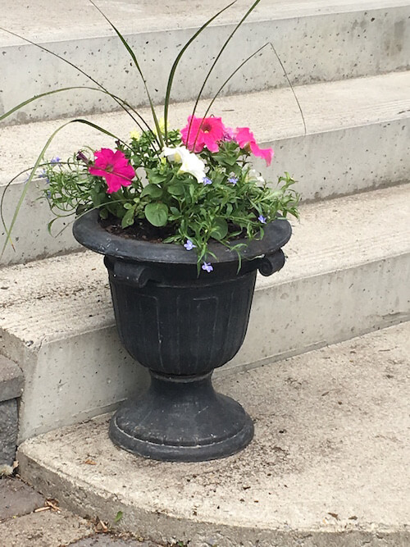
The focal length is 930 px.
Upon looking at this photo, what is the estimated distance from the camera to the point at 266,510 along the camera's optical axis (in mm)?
2021

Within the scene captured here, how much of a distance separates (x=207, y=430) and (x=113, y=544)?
0.36 meters

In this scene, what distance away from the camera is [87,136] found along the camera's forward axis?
292cm

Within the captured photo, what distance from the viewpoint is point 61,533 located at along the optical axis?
2072 mm

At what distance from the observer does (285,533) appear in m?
1.98

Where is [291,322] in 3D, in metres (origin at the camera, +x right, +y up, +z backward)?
(0.25, -0.14, -2.71)

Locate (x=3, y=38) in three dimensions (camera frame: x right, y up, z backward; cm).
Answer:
(-66, 77, -303)

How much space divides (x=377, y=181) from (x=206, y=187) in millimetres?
1516

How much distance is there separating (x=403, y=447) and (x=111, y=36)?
1719 mm

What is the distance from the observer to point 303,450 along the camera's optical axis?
226 centimetres

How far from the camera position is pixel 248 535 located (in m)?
1.99

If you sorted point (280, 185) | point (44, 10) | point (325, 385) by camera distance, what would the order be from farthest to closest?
point (44, 10) → point (280, 185) → point (325, 385)

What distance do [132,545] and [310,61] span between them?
2.26 metres

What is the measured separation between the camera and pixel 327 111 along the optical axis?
336 cm

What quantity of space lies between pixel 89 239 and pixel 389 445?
905 mm

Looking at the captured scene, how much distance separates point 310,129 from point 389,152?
1.27 feet

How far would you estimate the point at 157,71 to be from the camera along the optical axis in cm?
330

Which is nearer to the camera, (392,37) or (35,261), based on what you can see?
(35,261)

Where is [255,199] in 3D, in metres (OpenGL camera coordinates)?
(0.11, 0.16, -2.06)

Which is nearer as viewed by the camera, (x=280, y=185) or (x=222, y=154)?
(x=222, y=154)

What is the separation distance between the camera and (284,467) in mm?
2186

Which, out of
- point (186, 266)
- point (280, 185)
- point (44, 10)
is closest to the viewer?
point (186, 266)

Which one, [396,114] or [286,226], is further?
[396,114]
